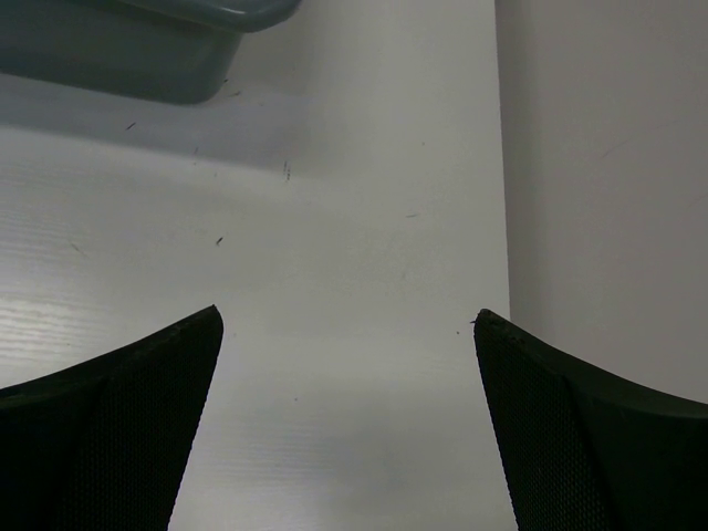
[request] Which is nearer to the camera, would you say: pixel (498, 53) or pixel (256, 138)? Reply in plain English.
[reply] That would be pixel (256, 138).
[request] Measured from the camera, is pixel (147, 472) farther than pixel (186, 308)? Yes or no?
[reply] no
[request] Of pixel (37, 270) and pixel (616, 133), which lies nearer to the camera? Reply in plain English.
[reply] Pretty sure it's pixel (37, 270).
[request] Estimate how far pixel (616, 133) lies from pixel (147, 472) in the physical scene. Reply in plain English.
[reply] Looks like 21.2 in.
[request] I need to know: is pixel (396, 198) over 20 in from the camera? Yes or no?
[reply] no
